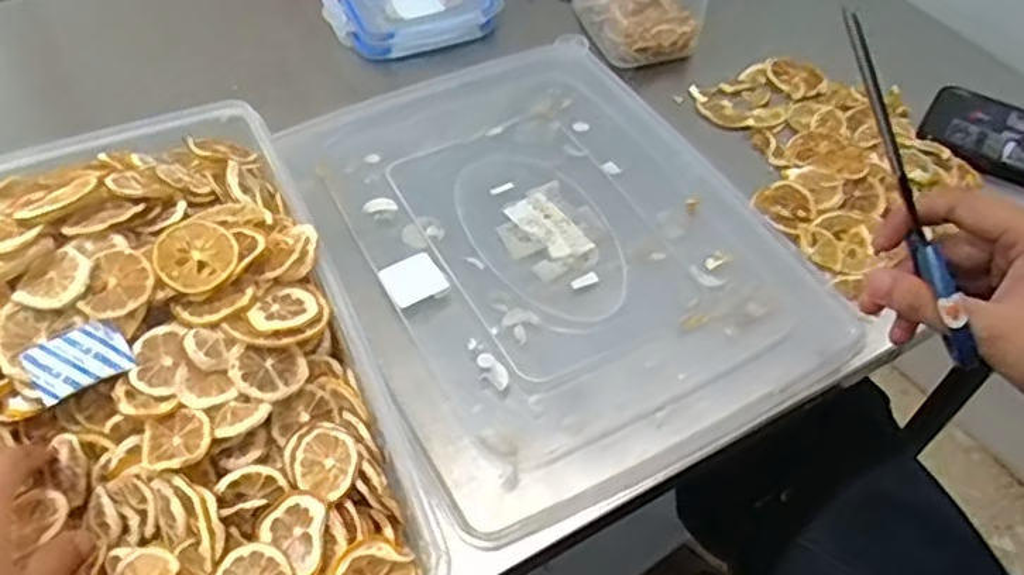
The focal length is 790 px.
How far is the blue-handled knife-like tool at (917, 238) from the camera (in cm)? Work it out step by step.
Opposite edges: (842, 11), (973, 367)
Actual size across the view ≈ 17.4 cm
Size in the image = √((973 − 842)² + (367 − 11)²) = 379 px
Depth = focal length × actual size ÷ size in the image = 790 × 17.4 ÷ 379 = 36.3 cm
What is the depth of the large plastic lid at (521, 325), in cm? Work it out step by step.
Opposite edges: (461, 70), (662, 471)
Actual size across the view ≈ 30.9 cm
Size in the image = √((662 − 461)² + (471 − 70)²) = 449 px
Depth = focal length × actual size ÷ size in the image = 790 × 30.9 ÷ 449 = 54.4 cm
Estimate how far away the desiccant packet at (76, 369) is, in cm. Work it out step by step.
Opposite edges: (30, 381), (125, 338)
Actual size across the view ≈ 5.3 cm
Size in the image = √((125 − 30)² + (381 − 338)²) = 104 px
Depth = focal length × actual size ÷ size in the image = 790 × 5.3 ÷ 104 = 40.3 cm
